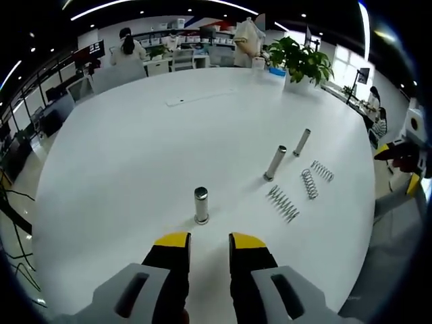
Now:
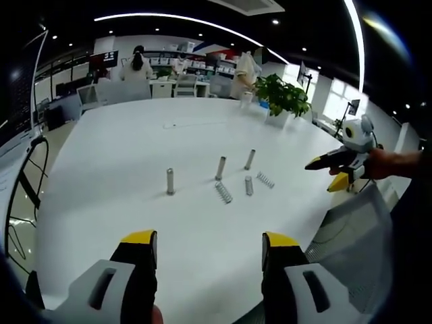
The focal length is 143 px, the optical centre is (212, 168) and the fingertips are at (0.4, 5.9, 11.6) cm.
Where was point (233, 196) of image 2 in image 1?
[295, 205]
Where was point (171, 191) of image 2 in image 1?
[203, 218]
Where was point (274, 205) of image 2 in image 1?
[341, 208]
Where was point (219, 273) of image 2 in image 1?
out of view
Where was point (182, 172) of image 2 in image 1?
[213, 172]
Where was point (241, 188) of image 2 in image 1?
[300, 189]
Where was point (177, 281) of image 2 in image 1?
out of view
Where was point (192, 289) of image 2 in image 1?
out of view
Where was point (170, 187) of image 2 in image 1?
[201, 214]
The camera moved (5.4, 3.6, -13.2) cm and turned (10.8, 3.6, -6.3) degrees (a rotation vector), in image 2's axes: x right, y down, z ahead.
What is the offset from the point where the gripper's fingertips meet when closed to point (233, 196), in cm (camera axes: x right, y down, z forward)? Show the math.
Same point in image 1: (295, 205)
Lens distortion: too large to triangulate
Depth by eye ≈ 29.7 cm
Right of the camera ≈ 4.4 cm
Down from the camera ≈ 6.0 cm
Offset = (right, down, depth) − fingertips = (4.4, 6.0, 29.7) − (0.4, 5.9, 11.6) = (4.0, 0.1, 18.1) cm
Between the fingers? no
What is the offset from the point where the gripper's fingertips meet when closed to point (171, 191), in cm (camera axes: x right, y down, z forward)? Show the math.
Same point in image 1: (203, 218)
Lens distortion: small
Corrected for the turn = (203, 218) rotated by (-10.8, -3.6, 6.3) degrees = (185, 249)
Disparity in y = 249 − 191 = 58 px
Pixels from centre = 249 − 168 = 81 px
Depth = (focal length × move down − pixels from centre × move ahead) ÷ disparity = (143 × 3.6 − 81 × (-13.2)) ÷ 58 = (514.8 − (-1069.2)) ÷ 58 = 1584 ÷ 58 = 27.3 cm
Right of the camera ≈ -8.0 cm
Down from the camera ≈ 4.6 cm
Offset = (right, down, depth) − fingertips = (-8.0, 4.6, 27.3) − (0.4, 5.9, 11.6) = (-8.4, -1.3, 15.7) cm
Between the fingers? no
